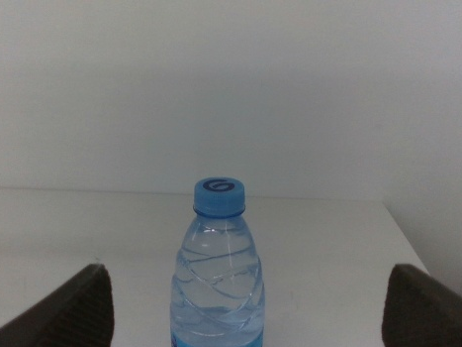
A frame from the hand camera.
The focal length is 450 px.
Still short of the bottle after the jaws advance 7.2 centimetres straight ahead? Yes.
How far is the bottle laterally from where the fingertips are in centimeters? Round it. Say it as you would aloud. Left by one centimetre.
